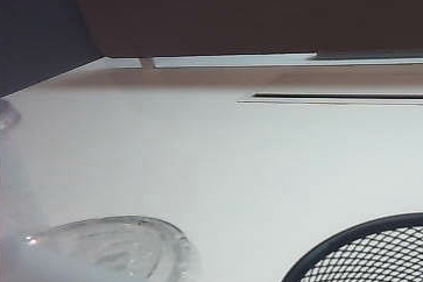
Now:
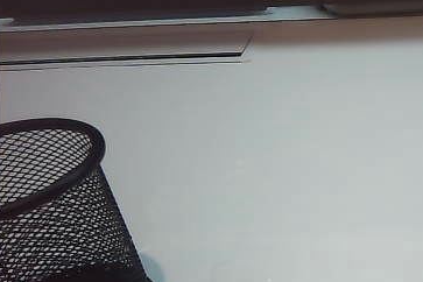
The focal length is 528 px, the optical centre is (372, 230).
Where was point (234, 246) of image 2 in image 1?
out of view
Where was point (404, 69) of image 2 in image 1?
out of view
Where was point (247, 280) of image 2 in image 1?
out of view
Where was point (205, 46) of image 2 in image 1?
out of view
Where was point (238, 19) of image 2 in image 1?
out of view
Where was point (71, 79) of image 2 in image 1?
[368, 118]
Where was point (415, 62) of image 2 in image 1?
out of view
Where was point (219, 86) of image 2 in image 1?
out of view
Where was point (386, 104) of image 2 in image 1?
out of view
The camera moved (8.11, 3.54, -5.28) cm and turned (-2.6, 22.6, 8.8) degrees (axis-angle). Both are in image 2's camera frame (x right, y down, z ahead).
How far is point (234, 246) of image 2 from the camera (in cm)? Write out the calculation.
Same point in image 1: out of view, so can't triangulate
Depth ≈ 33.3 cm
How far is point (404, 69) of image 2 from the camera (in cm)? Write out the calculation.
Same point in image 1: out of view, so can't triangulate
Depth ≈ 57.3 cm
